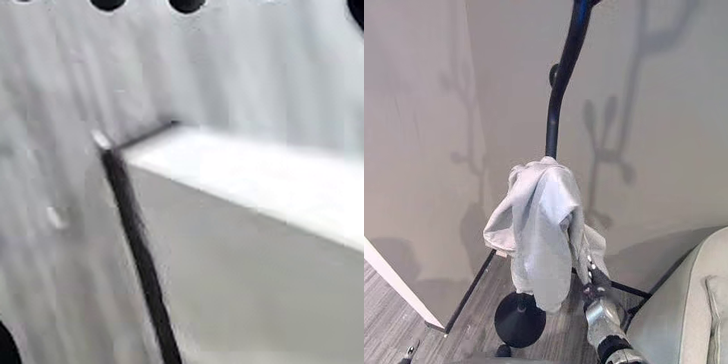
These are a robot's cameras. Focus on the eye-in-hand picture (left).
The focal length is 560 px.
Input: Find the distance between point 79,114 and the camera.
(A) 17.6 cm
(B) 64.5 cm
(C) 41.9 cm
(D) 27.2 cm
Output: B
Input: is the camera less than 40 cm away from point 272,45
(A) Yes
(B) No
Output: B
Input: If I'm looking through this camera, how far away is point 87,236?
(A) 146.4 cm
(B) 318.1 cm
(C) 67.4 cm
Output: C
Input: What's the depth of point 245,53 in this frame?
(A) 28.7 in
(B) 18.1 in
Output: A
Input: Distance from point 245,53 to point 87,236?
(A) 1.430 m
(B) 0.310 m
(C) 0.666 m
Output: B
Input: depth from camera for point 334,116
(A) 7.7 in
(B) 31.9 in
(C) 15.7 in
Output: B
